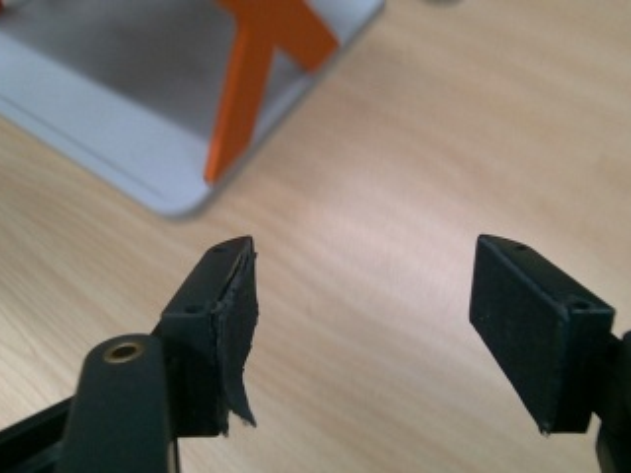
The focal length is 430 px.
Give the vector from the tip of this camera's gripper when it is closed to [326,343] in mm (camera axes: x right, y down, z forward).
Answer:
(-6, 51, 117)

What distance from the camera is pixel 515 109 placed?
0.971 feet

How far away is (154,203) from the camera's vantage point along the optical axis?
0.846ft

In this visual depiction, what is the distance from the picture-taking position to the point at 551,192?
0.876 feet

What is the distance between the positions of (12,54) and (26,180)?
0.110m

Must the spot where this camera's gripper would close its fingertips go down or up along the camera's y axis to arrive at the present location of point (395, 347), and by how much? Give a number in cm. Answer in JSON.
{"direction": "down", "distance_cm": 5.3}

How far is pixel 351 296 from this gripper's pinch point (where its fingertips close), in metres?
0.131

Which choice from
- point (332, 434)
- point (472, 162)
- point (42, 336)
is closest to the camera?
point (332, 434)

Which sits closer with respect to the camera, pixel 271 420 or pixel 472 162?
pixel 271 420

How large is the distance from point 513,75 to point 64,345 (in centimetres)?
34.1

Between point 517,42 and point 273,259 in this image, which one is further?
point 517,42

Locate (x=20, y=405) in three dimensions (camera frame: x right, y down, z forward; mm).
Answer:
(-148, 85, 219)

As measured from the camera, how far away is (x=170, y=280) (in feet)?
0.808

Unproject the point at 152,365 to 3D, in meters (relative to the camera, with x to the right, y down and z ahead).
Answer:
(-0.024, 0.019, 0.064)

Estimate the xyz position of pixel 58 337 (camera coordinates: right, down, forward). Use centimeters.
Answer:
(-13.8, 5.5, 23.3)

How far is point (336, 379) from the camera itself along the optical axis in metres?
0.221

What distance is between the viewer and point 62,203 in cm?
26.9

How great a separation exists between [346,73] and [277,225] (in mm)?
133

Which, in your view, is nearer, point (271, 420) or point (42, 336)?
point (271, 420)

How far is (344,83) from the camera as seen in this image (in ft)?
1.013

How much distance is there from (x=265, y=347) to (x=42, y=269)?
0.138 metres

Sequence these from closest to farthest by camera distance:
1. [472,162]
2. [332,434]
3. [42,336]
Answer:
1. [332,434]
2. [42,336]
3. [472,162]

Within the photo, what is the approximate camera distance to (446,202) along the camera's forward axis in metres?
0.265

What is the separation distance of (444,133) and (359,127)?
0.058 meters

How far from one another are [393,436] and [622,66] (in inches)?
12.42

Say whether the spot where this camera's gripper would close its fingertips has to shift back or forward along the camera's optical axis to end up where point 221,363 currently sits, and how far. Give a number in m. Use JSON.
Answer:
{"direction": "back", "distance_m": 0.039}

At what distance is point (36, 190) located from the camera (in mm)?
274
